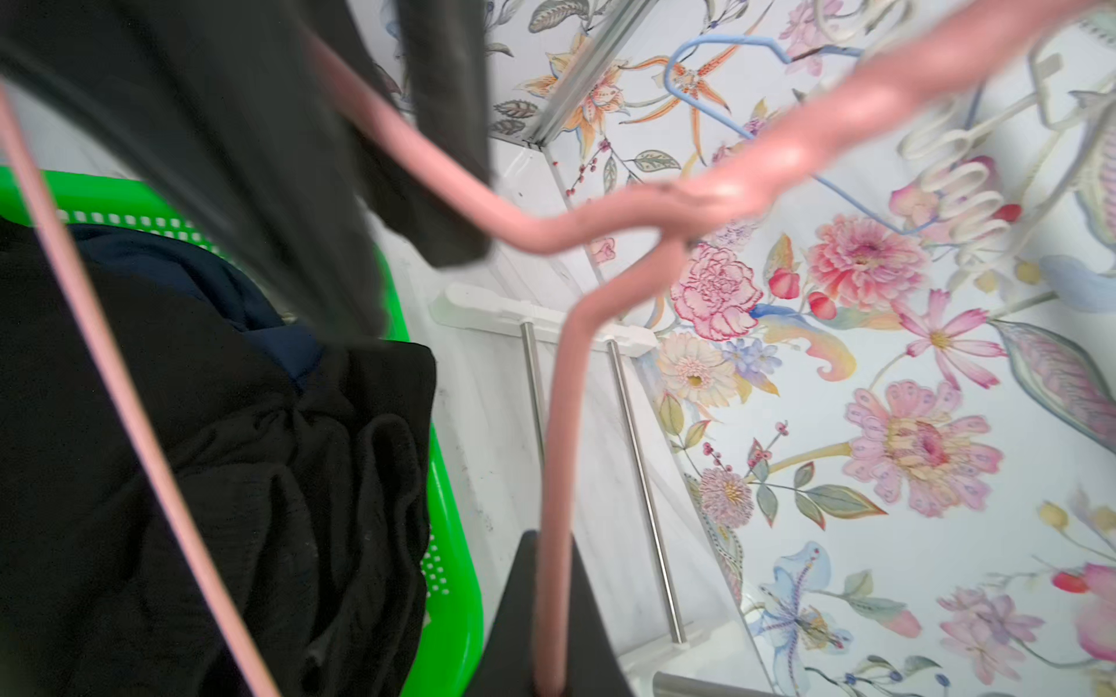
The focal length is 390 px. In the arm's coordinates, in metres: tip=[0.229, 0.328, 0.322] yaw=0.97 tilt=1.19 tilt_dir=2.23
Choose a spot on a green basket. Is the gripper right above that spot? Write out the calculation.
Green basket: pixel (95, 199)
Going straight down, the gripper lands at: (367, 594)
Gap right in the picture: about -0.201 m
Gap up in the picture: about 0.191 m
Picture right, in the arm's axes = (cos(yaw), sin(yaw)) = (cos(0.97), sin(0.97)) = (0.565, 0.825)
Picture up, in the arm's axes = (-sin(yaw), cos(yaw)) = (-0.825, 0.565)
Move = gap right * picture right + gap up * picture up = -0.201 * (0.565, 0.825) + 0.191 * (-0.825, 0.565) = (-0.271, -0.058) m
Goal = tip + move = (0.229, 0.328) + (-0.271, -0.058) = (-0.042, 0.270) m
Length of the move = sqrt((-0.271)^2 + (-0.058)^2) = 0.277 m
Lined up (within 0.02 m)? 0.277 >= 0.02, so no
